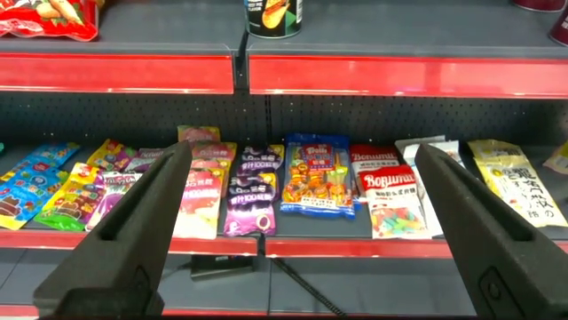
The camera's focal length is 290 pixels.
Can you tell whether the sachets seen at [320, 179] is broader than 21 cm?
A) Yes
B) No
B

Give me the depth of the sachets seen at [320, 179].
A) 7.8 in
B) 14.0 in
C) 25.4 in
C

